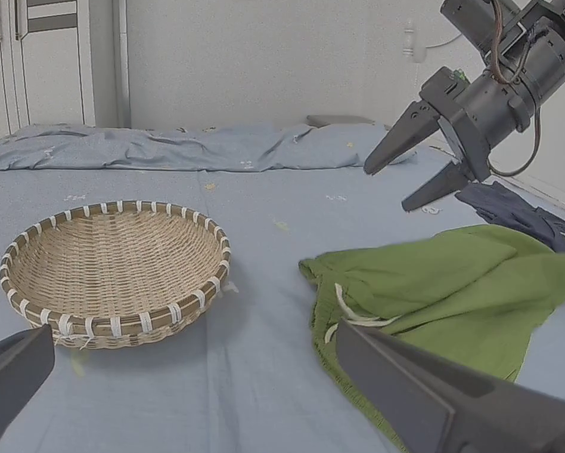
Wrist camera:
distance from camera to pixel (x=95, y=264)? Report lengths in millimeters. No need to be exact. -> Depth: 402mm.
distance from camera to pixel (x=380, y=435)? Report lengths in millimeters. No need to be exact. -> Depth: 265mm.
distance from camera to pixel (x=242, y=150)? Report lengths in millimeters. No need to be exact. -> Depth: 902mm.
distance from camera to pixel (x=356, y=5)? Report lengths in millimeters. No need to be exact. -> Depth: 1729mm.
